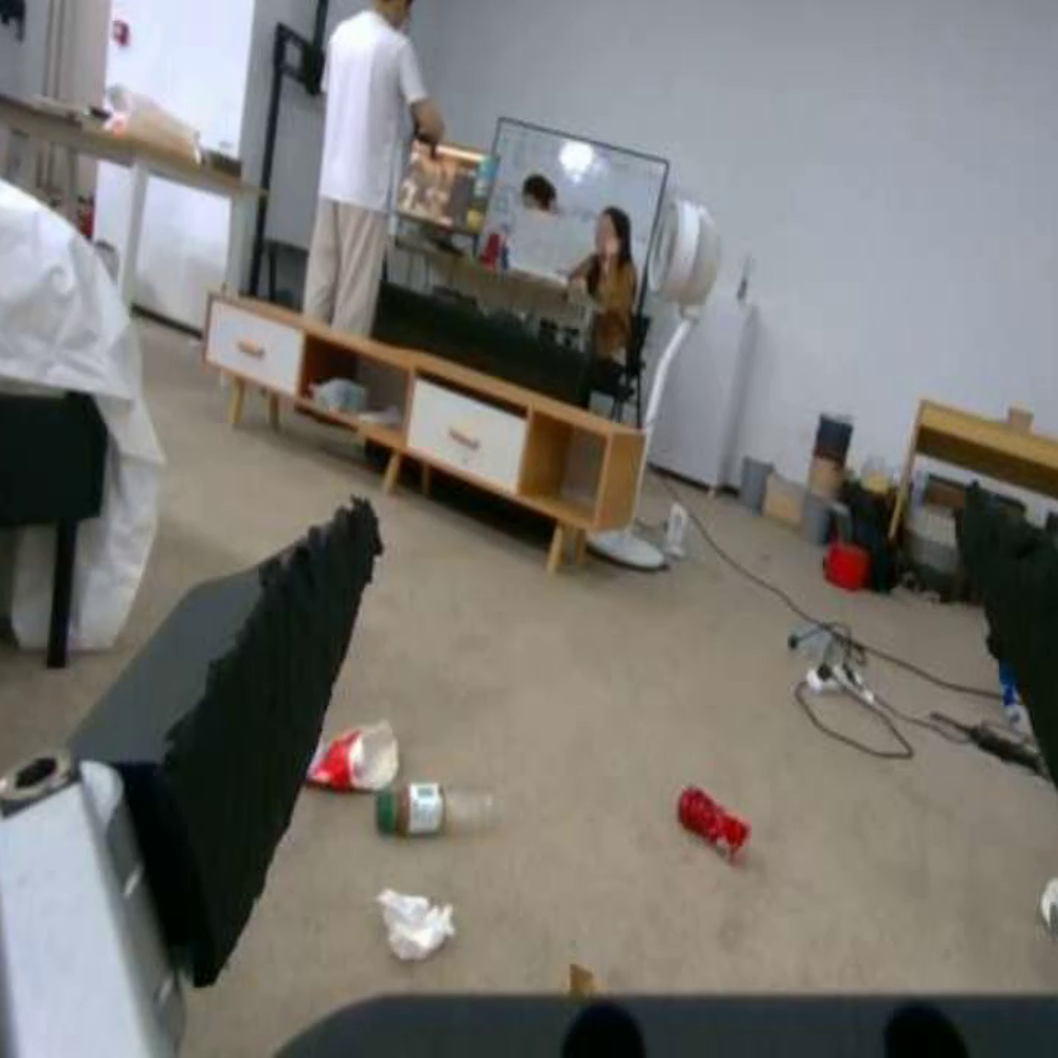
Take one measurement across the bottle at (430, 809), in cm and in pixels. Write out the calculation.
True size ≈ 18.1 cm
Edges: (376, 809), (492, 809)
Apparent size = 492 - 376 = 116 px
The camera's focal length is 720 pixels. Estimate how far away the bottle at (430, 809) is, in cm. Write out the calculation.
Depth = focal length · true size / apparent size = 720 · 18.1 / 116 = 112.3 cm
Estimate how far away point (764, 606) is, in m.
2.75
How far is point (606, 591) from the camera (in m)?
2.35
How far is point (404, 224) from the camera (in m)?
4.14
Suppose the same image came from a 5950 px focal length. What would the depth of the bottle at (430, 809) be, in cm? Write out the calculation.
Depth = focal length · true size / apparent size = 5950 · 18.1 / 116 = 928.4 cm
